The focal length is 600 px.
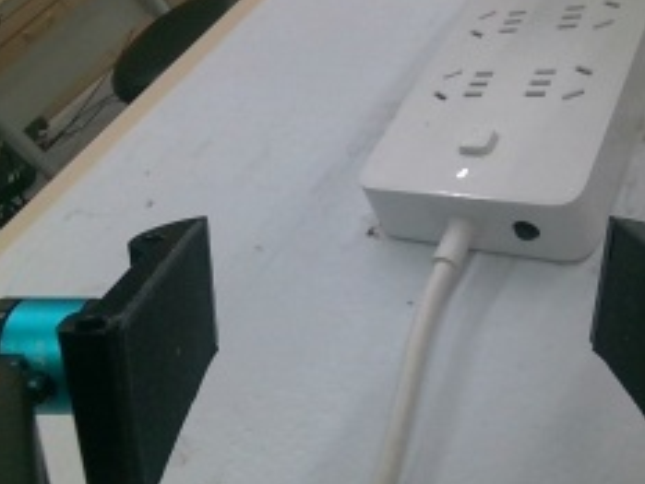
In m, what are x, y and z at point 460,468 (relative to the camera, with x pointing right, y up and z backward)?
(0.041, -0.067, -0.175)

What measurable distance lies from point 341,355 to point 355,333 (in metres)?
0.010

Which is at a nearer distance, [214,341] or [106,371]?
[106,371]

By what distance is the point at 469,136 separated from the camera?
0.219 meters

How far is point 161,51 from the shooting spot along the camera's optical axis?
1161mm

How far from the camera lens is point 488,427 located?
0.179 meters

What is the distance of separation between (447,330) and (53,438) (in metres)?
0.174

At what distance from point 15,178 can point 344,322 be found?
208.6cm

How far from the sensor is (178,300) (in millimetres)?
94

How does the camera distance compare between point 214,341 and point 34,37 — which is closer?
point 214,341

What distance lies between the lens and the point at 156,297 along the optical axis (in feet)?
0.282

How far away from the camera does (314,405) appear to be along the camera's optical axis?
21.2 cm

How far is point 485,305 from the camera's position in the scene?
0.207m

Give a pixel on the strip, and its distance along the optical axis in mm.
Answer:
(541, 73), 229 mm

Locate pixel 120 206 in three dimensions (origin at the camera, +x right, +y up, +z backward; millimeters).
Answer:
(-120, 21, -365)

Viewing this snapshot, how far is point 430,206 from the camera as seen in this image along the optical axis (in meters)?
0.216

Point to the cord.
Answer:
[416, 377]

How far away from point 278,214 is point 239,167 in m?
0.057

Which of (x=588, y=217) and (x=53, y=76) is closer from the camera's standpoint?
(x=588, y=217)
